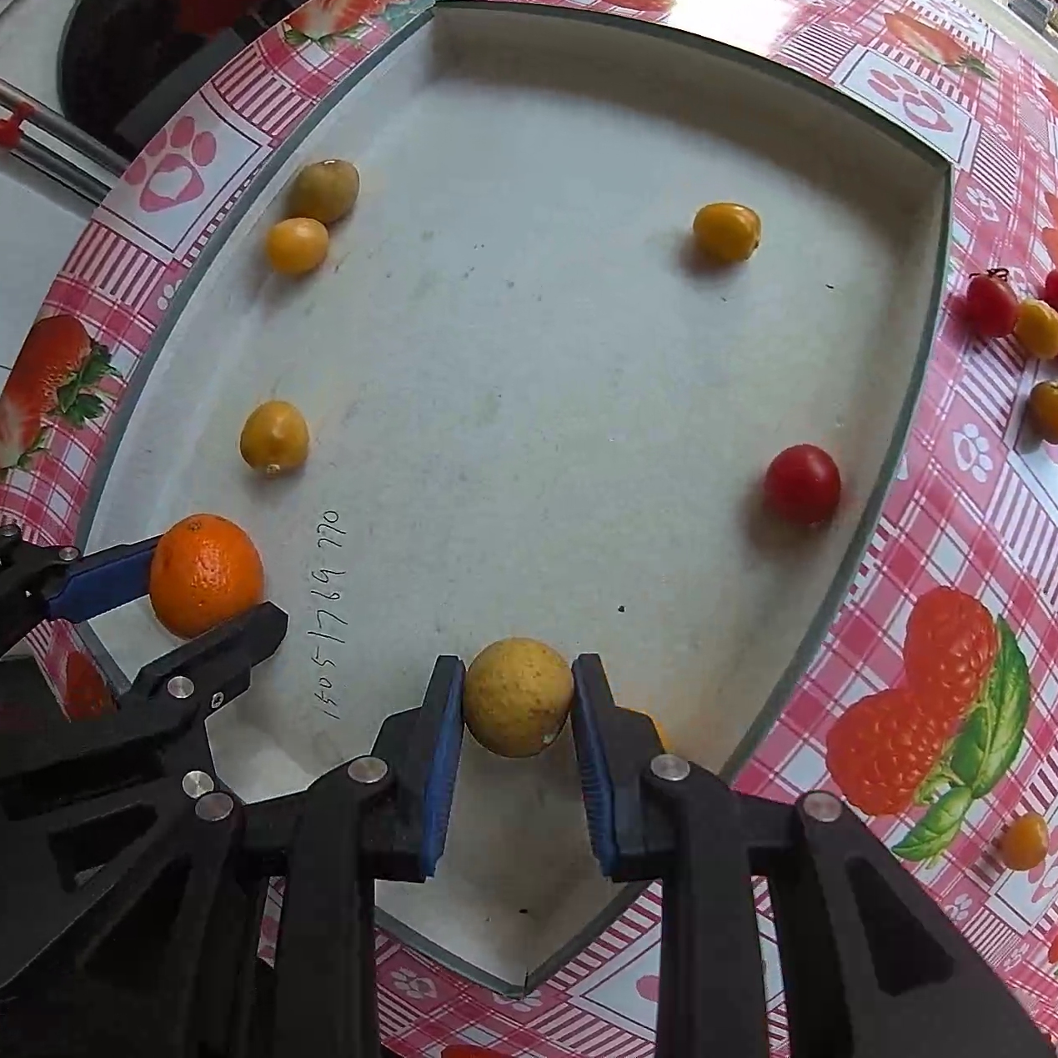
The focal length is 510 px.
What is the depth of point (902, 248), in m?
0.120
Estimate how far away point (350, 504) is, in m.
0.149
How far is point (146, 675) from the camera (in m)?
0.097
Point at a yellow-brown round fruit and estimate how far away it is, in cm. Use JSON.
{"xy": [517, 696], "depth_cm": 10.6}
